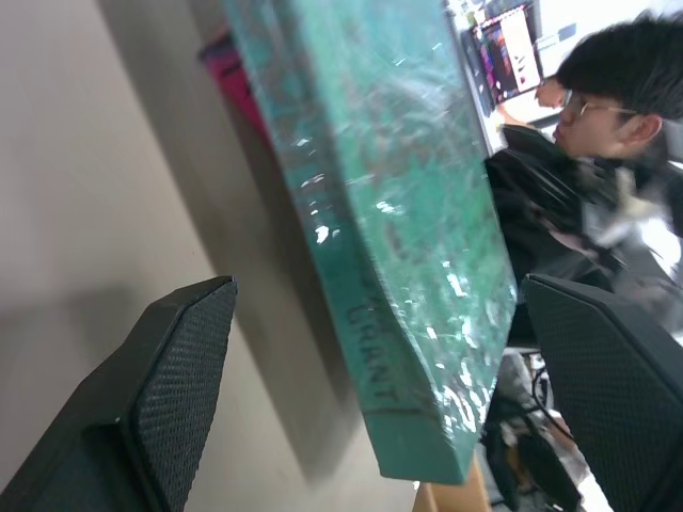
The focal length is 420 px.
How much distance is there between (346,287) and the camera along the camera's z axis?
0.127 m

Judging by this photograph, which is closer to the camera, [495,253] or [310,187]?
[310,187]

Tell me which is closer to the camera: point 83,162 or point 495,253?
point 83,162

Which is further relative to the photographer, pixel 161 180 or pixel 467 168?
pixel 467 168

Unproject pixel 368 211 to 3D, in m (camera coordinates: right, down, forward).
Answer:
(0.008, -0.014, 0.125)

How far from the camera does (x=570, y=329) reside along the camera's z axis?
0.083 metres

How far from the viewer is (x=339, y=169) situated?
119 millimetres

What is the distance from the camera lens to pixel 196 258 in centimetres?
12.4

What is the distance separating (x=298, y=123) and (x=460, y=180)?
0.123 meters

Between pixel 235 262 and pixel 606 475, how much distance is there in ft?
0.362

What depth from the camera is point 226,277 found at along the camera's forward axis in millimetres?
96

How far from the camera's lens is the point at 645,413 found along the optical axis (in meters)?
0.063

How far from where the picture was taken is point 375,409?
136mm

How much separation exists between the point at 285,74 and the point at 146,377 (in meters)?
0.089

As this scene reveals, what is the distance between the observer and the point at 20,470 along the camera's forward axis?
0.053m

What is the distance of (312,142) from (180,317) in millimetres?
66

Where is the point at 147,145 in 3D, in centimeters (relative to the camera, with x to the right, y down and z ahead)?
(-5.5, -3.2, 11.9)
